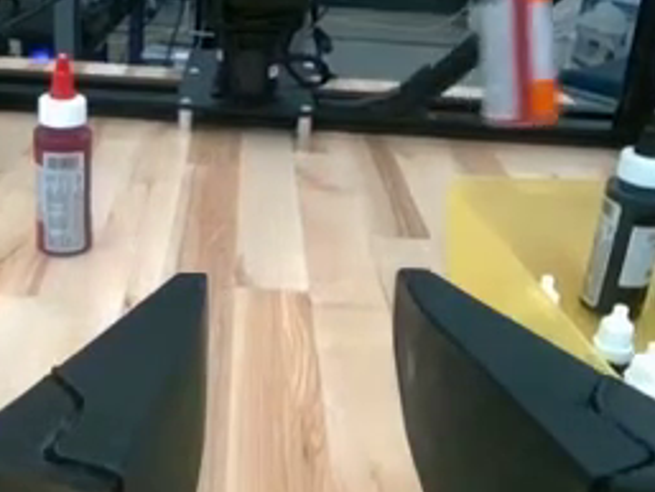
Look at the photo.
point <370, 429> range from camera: 38.5 cm
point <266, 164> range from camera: 67.0 cm
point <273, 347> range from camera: 43.4 cm
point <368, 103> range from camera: 76.9 cm
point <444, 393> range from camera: 9.1 cm
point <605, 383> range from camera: 7.8 cm
